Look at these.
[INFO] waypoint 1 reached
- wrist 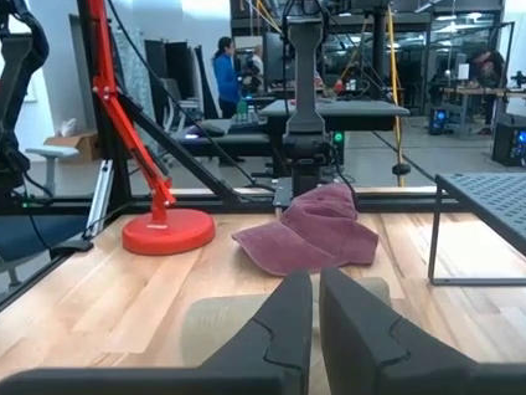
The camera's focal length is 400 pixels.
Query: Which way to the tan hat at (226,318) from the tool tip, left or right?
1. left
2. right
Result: 1. left
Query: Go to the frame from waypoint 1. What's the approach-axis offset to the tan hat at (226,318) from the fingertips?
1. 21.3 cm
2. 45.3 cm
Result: 1. 21.3 cm
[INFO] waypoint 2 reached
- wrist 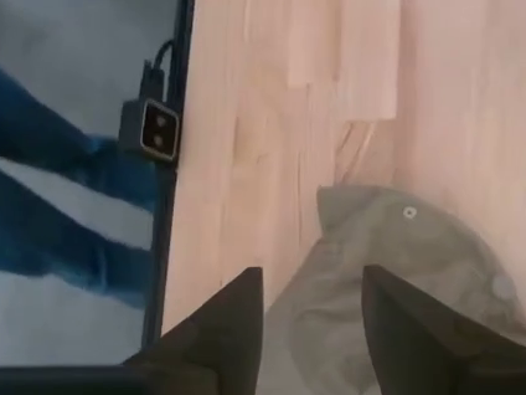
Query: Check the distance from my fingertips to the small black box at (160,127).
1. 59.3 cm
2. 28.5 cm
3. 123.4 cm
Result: 2. 28.5 cm
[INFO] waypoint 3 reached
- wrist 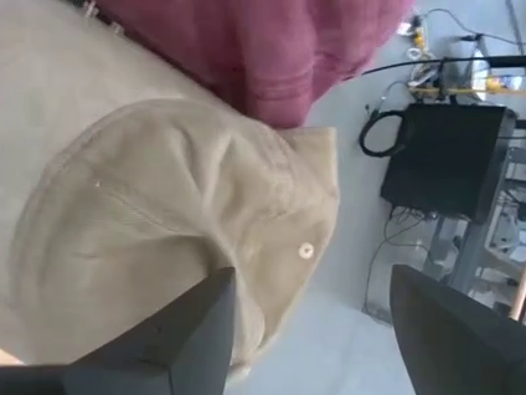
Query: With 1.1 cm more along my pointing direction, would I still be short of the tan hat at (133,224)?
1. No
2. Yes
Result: 2. Yes
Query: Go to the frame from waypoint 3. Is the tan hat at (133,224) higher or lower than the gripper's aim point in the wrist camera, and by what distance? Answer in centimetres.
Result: up: 0.7 cm
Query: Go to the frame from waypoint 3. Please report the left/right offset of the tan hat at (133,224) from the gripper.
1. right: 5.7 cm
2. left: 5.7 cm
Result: 2. left: 5.7 cm
